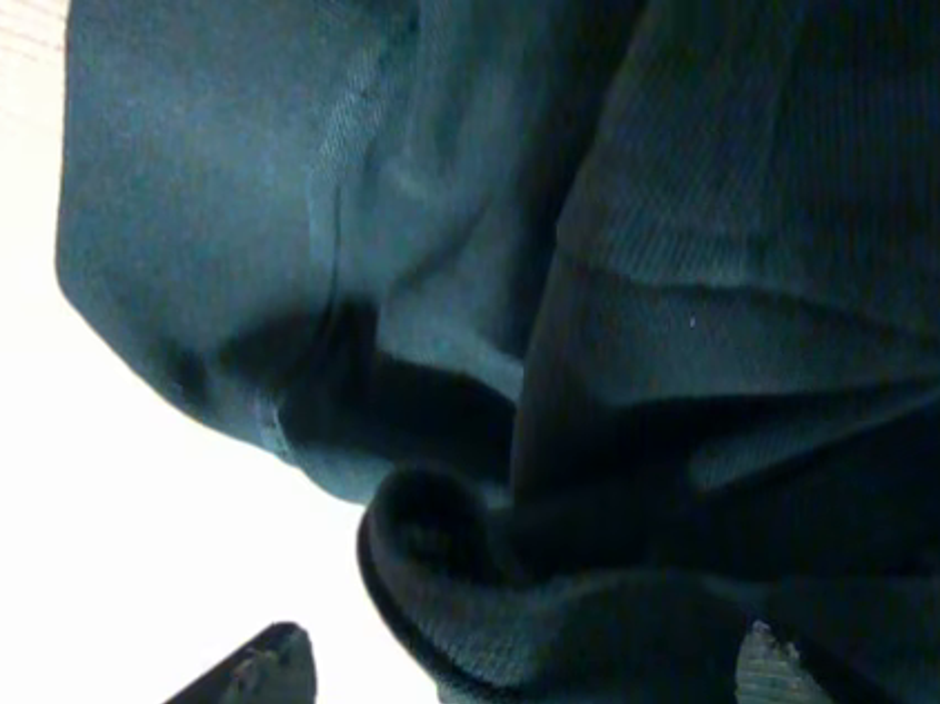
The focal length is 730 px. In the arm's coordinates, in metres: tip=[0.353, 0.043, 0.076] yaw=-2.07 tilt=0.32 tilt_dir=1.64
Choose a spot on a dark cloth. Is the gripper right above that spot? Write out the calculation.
Dark cloth: pixel (393, 288)
Going straight down, the gripper lands at: (628, 335)
Gap right in the picture ≈ -0.052 m
Gap up in the picture ≈ 0.009 m
Picture right, in the arm's axes = (cos(yaw), sin(yaw)) = (cos(-2.07), sin(-2.07)) = (-0.479, -0.878)
Picture up, in the arm's axes = (-sin(yaw), cos(yaw)) = (0.878, -0.479)
Move = gap right × picture right + gap up × picture up = -0.052 × (-0.479, -0.878) + 0.009 × (0.878, -0.479) = (0.033, 0.041) m
New position = tip + move = (0.353, 0.043) + (0.033, 0.041) = (0.386, 0.084) m
Length of the move = √(0.033² + 0.041²) = 0.053 m
Lined up (within 0.02 m)? 0.053 ≥ 0.02, so no
